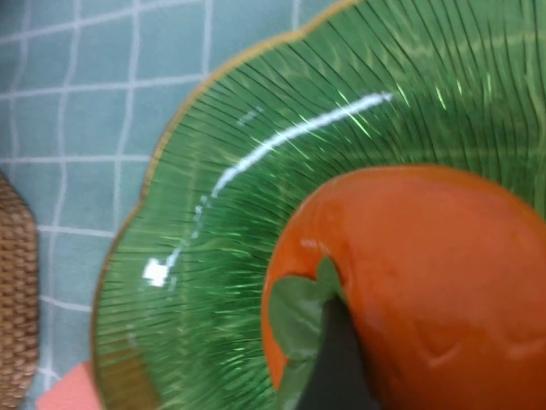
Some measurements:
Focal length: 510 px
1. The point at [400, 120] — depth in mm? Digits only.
177
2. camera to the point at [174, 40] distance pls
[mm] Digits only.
263
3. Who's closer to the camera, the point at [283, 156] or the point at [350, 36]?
point at [350, 36]
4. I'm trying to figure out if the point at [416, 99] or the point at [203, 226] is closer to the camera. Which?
point at [416, 99]
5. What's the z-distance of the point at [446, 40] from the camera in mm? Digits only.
152
